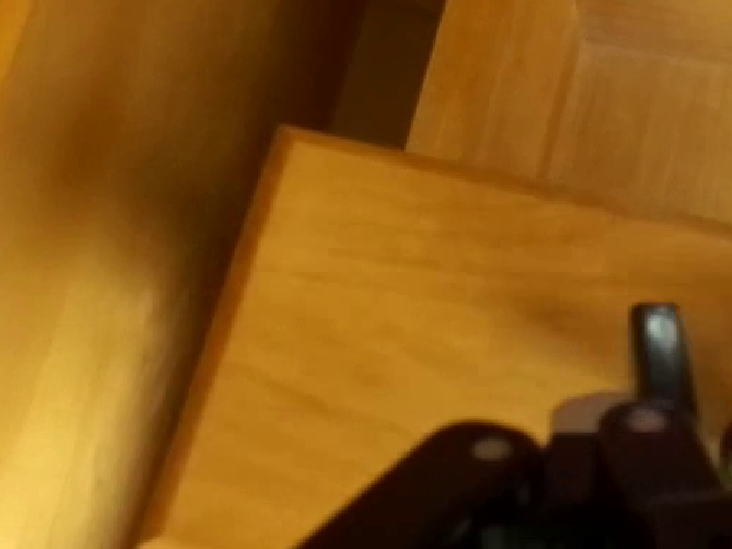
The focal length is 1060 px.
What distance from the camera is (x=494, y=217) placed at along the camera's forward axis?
192 millimetres

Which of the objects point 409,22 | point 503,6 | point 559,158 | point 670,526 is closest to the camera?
point 670,526

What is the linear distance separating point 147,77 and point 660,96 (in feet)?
0.708

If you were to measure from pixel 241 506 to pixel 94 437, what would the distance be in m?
0.185

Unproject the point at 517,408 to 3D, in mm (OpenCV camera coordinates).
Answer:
(27, 24, 186)

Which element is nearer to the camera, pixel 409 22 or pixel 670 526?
pixel 670 526

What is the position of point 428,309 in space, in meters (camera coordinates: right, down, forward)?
(0.011, 0.006, 0.193)

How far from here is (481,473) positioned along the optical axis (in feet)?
0.376

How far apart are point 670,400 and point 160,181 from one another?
266 mm

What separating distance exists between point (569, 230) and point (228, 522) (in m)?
0.080

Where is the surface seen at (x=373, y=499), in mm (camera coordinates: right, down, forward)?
(1, 23, 113)

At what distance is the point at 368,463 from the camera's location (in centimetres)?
19.1

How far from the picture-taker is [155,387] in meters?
0.399

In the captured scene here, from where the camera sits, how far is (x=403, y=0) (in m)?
0.483

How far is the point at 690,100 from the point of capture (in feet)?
1.450

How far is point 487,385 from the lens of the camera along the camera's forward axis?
0.188 m

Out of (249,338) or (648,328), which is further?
(249,338)

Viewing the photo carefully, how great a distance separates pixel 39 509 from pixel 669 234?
9.43 inches

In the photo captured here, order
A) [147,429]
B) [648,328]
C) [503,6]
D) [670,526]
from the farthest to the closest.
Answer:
[147,429] > [503,6] > [648,328] > [670,526]

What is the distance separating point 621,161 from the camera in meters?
0.447

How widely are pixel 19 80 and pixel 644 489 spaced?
24.0cm

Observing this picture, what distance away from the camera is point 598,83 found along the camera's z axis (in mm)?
456

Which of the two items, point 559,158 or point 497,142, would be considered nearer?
point 497,142
